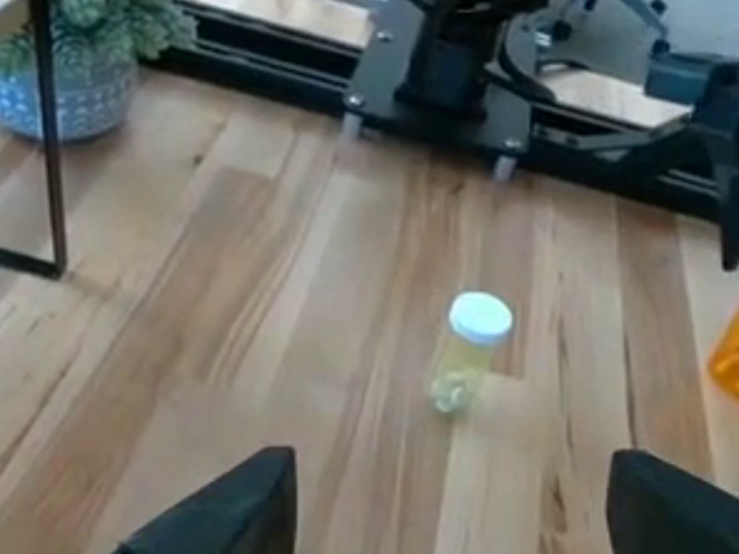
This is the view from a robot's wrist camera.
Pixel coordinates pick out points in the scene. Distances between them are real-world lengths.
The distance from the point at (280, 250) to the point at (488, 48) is 7.7 inches.
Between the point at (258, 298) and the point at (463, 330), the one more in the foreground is the point at (463, 330).
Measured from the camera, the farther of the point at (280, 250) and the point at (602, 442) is the point at (280, 250).
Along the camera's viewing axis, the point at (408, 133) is 21.3 inches out.
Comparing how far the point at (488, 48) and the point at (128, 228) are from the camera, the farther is the point at (488, 48).
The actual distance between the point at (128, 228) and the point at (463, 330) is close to 7.9 inches.
